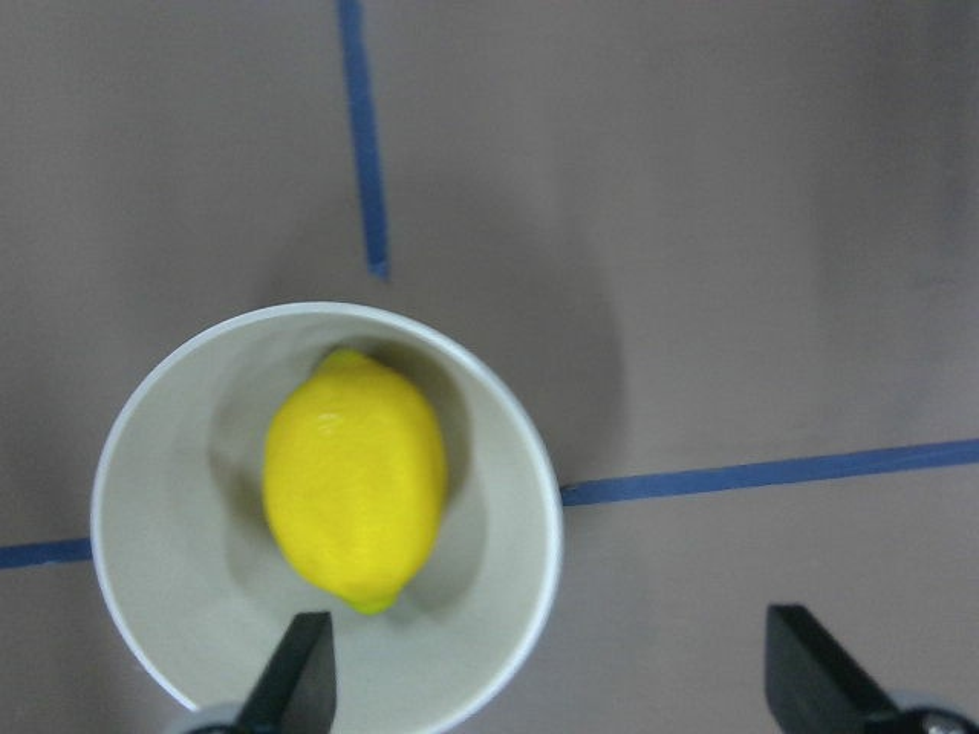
- I'd like to know the width of the lemon.
- 6.8 cm
- Say the depth of the lemon.
- 23.4 cm
